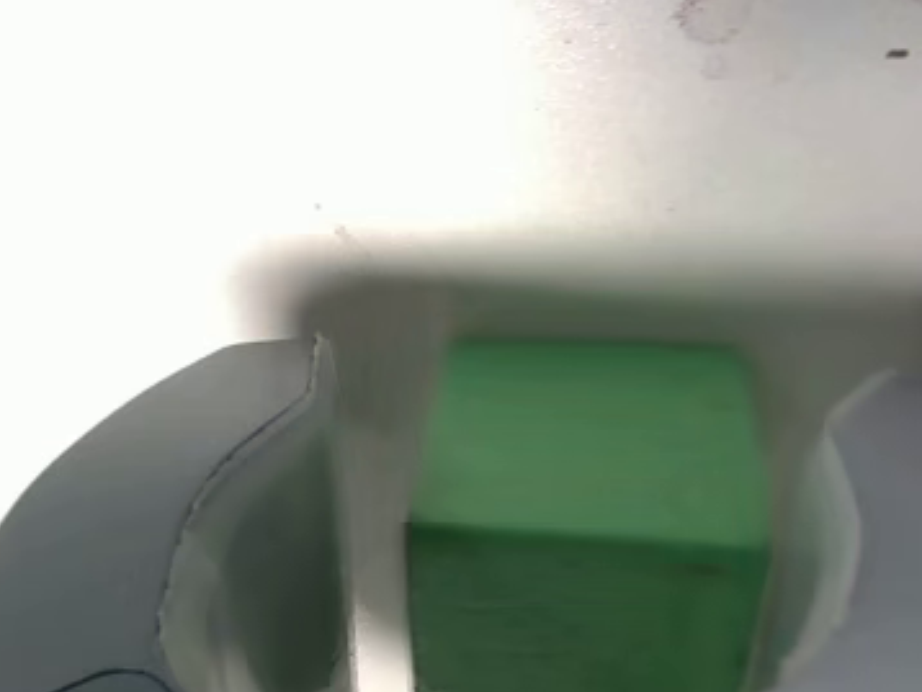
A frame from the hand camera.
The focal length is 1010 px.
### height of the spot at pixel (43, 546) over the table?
It's 3 inches up.

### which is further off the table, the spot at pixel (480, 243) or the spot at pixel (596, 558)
It's the spot at pixel (596, 558).

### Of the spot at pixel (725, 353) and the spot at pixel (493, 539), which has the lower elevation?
The spot at pixel (725, 353) is lower.

